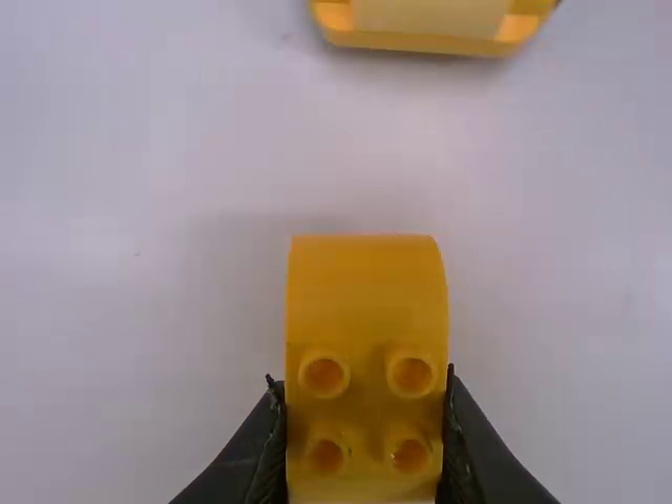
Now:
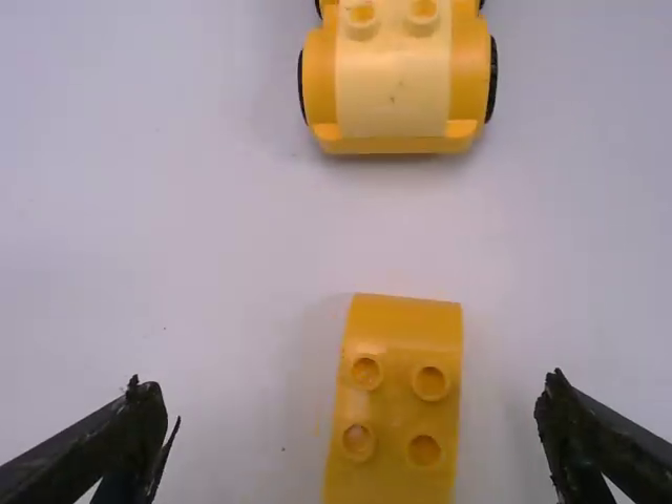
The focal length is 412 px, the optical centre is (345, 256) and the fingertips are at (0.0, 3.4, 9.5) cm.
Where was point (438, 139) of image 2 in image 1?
[483, 41]
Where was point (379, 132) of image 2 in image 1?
[405, 26]
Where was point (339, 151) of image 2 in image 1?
[345, 44]
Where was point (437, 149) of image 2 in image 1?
[476, 52]
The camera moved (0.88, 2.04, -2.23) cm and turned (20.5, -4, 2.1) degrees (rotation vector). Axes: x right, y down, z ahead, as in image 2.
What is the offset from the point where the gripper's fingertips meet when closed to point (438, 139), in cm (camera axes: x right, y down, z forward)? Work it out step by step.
Same point in image 1: (483, 41)
Lens distortion: small
Without the rotation = (483, 41) rotated by (-20.5, 4, -2.1) degrees = (494, 197)
Parallax in y = 197 - 139 = 58 px
Pixels from centre = 197 - 256 = -59 px
Depth = (focal length · move down - pixels from centre · move ahead) / parallax = (412 · 2.04 - (-59) · (-2.23)) / 58 = (840.48 - 131.57) / 58 = 708.91 / 58 = 12.2 cm
Right of the camera = (x - centre x) · depth / focal length = (438 - 345) · 12.2 / 412 = 2.8 cm
Down from the camera = (y - centre y) · depth / focal length = (139 - 256) · 12.2 / 412 = -3.5 cm
Offset = (right, down, depth) - fingertips = (2.8, -3.5, 12.2) - (0.0, 3.4, 9.5) = (2.8, -6.9, 2.7) cm
Between the fingers? no
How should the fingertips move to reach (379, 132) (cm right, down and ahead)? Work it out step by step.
Same point in image 1: (405, 26)
Lens distortion: small
Without the rotation = (405, 26) rotated by (-20.5, 4, -2.1) degrees = (421, 189)
Parallax in y = 189 - 132 = 57 px
Pixels from centre = 189 - 256 = -67 px
Depth = (focal length · move down - pixels from centre · move ahead) / parallax = (412 · 2.04 - (-67) · (-2.23)) / 57 = (840.48 - 149.41) / 57 = 691.07 / 57 = 12.1 cm
Right of the camera = (x - centre x) · depth / focal length = (379 - 345) · 12.1 / 412 = 1.0 cm
Down from the camera = (y - centre y) · depth / focal length = (132 - 256) · 12.1 / 412 = -3.6 cm
Offset = (right, down, depth) - fingertips = (1.0, -3.6, 12.1) - (0.0, 3.4, 9.5) = (1.0, -7.0, 2.6) cm
Between the fingers? no
